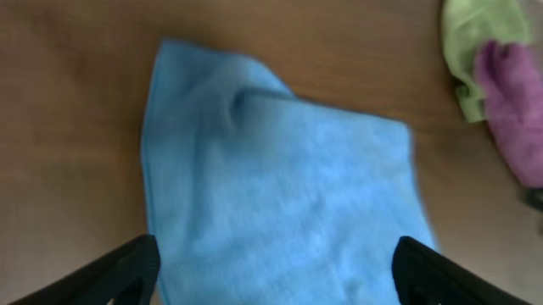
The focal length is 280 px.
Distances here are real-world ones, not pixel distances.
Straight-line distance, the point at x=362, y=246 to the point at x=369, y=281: 3.6 cm.
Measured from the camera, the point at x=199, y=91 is 22.1 cm away.
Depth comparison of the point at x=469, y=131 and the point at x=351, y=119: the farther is the point at x=469, y=131.
